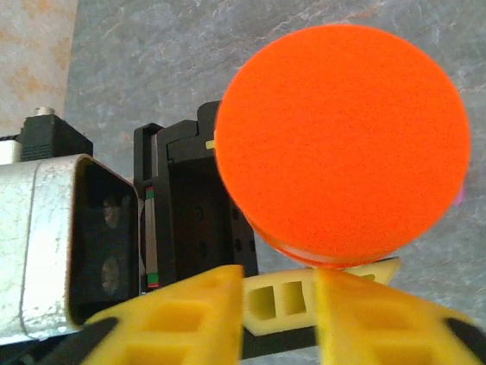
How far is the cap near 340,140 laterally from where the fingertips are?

1.1 cm to the right

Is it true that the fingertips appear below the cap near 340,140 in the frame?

yes

